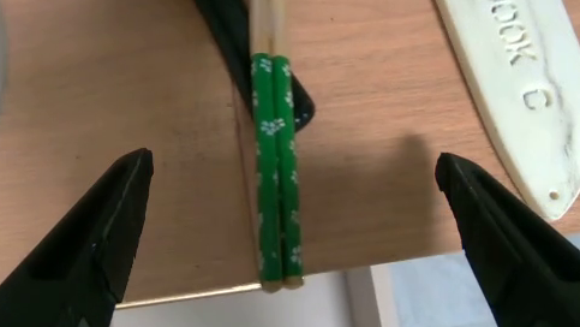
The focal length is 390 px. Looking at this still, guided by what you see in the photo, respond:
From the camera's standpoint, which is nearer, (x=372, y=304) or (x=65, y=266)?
(x=65, y=266)

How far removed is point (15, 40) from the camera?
154mm

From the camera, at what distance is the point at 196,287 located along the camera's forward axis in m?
0.14

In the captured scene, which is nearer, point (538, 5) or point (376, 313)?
point (538, 5)

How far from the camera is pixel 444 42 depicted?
16.5 cm

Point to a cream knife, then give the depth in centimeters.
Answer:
(516, 78), 15.4 centimeters

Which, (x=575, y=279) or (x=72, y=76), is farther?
(x=72, y=76)

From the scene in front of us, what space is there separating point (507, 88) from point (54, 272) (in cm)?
15.9

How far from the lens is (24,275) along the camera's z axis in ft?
0.23

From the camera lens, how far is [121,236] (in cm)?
9.2

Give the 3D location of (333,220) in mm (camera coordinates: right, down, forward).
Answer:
(16, 21, 148)

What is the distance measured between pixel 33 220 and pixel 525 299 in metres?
0.16

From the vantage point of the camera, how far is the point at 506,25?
157 millimetres

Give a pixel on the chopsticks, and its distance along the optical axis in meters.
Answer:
(276, 173), 0.133 meters

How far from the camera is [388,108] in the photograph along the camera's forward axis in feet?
0.52

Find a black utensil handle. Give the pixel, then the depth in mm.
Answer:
(210, 17), 156 mm

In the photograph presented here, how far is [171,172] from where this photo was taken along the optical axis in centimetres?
15.0

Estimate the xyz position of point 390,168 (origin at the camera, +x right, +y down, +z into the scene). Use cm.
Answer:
(3.8, 0.2, 15.3)

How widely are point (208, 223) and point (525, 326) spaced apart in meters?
0.10

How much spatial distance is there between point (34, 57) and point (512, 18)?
0.626 ft
